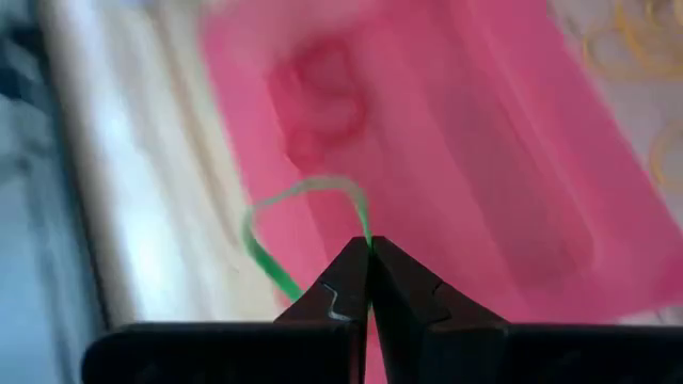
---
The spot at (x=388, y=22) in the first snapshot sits 10 in from the camera.
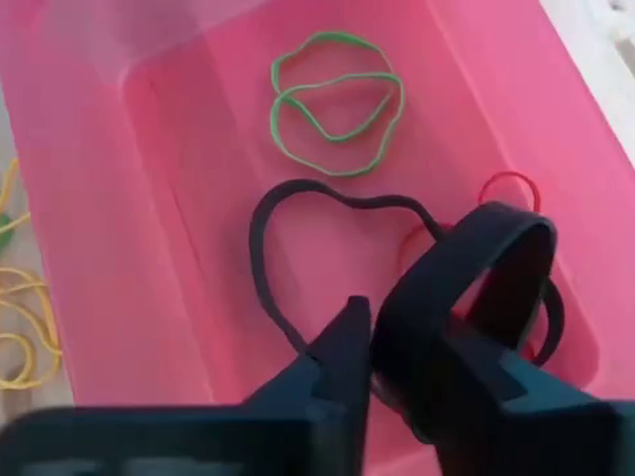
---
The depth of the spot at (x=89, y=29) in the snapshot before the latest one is 14 in.
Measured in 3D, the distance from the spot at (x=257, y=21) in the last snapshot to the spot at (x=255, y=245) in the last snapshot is 5 in.
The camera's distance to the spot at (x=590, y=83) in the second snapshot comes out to 7 in.
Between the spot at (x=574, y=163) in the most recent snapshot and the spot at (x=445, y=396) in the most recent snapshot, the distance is 6 in.
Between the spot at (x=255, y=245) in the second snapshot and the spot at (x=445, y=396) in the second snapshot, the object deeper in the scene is the spot at (x=255, y=245) in the second snapshot.
